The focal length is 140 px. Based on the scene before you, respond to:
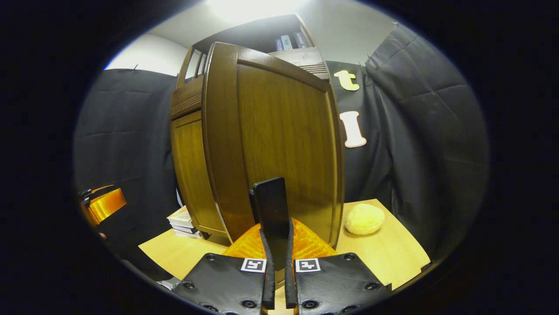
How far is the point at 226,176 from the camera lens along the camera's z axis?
143mm

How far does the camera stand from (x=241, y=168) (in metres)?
0.158

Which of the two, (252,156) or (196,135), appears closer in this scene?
(252,156)

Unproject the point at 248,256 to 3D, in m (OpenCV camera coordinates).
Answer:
(-0.023, 0.076, 0.075)

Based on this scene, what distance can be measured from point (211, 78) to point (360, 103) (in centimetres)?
119.1

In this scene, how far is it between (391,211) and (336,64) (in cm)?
150.6

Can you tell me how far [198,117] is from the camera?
1.125ft

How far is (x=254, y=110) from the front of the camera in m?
0.168

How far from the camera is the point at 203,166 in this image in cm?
37.2

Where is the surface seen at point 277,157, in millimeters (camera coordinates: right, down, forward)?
(-3, -6, 203)

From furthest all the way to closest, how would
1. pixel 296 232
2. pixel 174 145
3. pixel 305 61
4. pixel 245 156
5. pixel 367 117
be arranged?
pixel 367 117
pixel 174 145
pixel 305 61
pixel 245 156
pixel 296 232

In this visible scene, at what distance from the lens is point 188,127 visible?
360mm

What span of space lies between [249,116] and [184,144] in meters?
0.350

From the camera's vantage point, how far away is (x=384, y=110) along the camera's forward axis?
77.1cm

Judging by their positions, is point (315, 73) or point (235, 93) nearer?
point (235, 93)

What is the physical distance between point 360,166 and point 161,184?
64.57 inches

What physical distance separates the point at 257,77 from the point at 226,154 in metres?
0.128

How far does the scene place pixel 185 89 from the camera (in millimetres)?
348

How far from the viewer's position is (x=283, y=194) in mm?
140

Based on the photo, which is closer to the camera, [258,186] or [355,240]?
[258,186]

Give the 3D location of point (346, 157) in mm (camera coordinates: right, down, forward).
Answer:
(502, -28, 988)

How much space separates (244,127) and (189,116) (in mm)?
329

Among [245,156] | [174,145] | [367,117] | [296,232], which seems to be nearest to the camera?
[296,232]
